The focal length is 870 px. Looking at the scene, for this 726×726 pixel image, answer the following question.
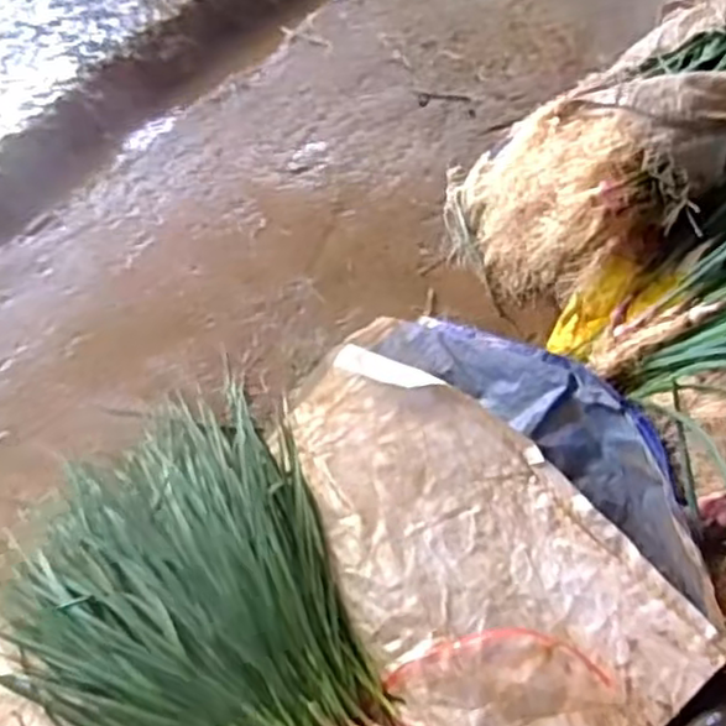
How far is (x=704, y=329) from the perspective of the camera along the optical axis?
0.844 meters

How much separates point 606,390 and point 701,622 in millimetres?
261

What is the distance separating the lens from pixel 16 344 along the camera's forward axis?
127.3 cm

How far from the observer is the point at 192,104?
1.549 m

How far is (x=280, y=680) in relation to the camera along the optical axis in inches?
31.82

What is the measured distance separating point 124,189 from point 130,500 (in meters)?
0.612

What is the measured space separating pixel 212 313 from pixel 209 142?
0.366 metres

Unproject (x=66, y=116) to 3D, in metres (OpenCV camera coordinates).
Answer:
(-0.490, -0.407, 1.563)

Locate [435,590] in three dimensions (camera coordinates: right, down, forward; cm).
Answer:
(7.9, 24.7, 91.8)

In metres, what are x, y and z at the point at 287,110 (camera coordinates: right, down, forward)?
(-0.115, -0.402, 1.456)

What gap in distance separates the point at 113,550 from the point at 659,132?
2.461ft

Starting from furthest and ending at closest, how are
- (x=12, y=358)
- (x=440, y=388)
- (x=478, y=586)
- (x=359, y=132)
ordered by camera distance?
1. (x=359, y=132)
2. (x=12, y=358)
3. (x=440, y=388)
4. (x=478, y=586)

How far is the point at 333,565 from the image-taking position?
96.4 cm

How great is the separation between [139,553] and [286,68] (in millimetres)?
917

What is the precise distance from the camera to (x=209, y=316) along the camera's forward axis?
1216mm

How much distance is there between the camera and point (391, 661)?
2.938 ft

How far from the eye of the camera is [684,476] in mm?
782

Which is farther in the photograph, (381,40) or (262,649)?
(381,40)

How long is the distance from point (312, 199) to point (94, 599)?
66.6cm

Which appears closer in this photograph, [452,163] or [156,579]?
[156,579]

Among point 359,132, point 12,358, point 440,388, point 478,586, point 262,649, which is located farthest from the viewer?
point 359,132

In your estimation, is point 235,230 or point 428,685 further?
point 235,230

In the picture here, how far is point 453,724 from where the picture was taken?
84.4cm
